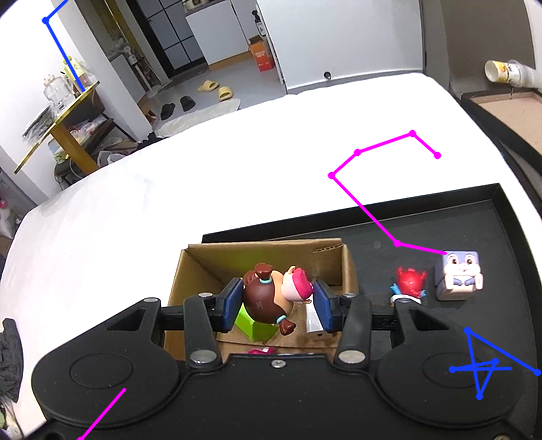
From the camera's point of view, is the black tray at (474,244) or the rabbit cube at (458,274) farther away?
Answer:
black tray
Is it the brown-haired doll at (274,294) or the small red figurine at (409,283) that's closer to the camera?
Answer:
brown-haired doll
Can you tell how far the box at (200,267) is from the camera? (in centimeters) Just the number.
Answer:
24.6
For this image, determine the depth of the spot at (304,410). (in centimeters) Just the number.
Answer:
4.1
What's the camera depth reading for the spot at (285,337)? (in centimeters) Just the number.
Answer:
24.1
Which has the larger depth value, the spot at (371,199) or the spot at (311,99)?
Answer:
spot at (311,99)
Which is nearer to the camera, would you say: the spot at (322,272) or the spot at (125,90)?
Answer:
spot at (322,272)
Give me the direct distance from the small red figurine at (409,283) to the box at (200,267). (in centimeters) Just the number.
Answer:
21.0
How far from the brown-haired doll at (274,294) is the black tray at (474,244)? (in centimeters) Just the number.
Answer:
25.9
